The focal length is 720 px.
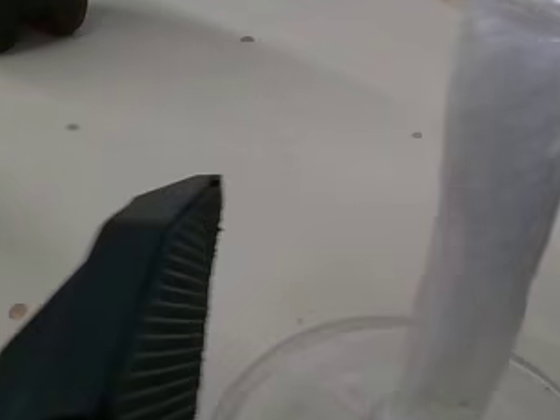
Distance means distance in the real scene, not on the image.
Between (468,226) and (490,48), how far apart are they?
0.86 inches

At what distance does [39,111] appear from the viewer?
244 mm

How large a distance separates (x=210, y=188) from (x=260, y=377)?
2.47 inches

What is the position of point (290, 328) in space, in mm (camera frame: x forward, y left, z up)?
(161, -2, -25)

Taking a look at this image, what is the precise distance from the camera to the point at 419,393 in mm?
108

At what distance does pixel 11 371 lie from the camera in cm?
6.4

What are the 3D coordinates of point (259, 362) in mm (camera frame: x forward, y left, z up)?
(153, 4, -31)

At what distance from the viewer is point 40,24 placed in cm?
28.3

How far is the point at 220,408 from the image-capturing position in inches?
5.58

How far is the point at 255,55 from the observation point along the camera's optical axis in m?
0.285

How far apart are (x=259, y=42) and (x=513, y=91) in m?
0.231

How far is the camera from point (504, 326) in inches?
3.62

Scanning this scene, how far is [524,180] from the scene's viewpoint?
0.078 m

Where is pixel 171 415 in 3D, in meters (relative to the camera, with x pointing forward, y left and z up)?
(0.074, 0.011, -0.020)

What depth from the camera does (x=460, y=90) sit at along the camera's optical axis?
0.250ft

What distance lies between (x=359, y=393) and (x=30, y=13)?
200mm

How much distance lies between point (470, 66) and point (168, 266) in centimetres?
3.8
